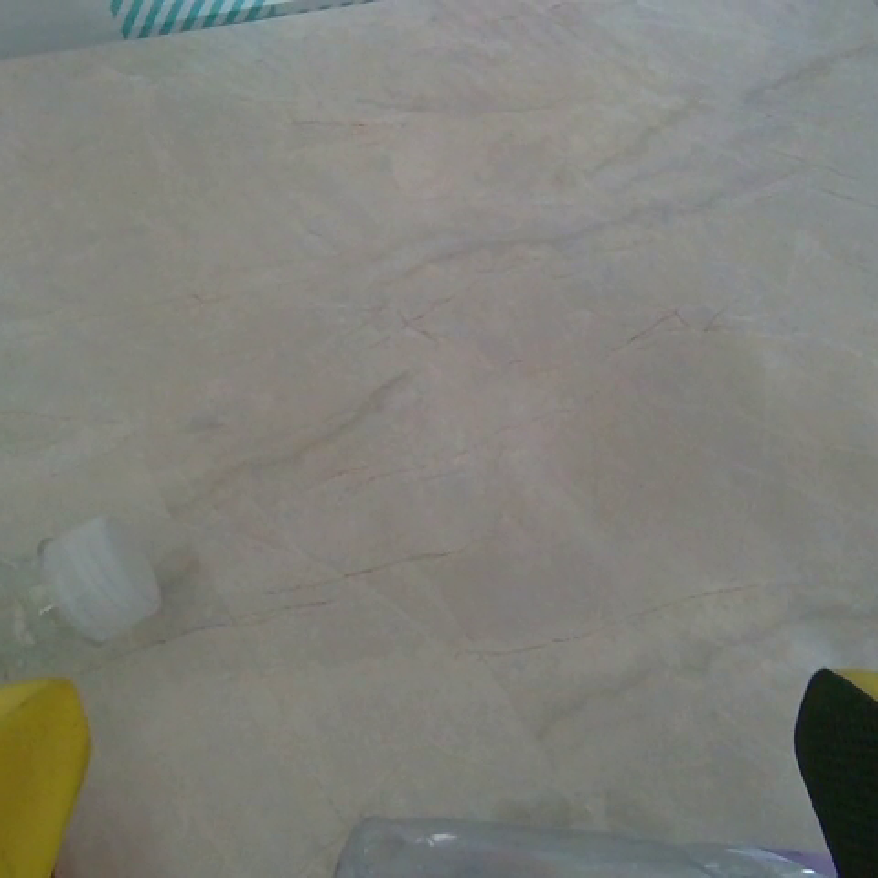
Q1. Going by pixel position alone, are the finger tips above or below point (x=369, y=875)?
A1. The finger tips appear above point (x=369, y=875) in the shot.

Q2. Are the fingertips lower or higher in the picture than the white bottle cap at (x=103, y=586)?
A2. The fingertips are lower in the picture.

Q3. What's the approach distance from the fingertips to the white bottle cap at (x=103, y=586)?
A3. Close to 3.3 inches.

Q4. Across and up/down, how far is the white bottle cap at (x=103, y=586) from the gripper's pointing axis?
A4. It's 3.5 inches to the left and 1.8 inches down.

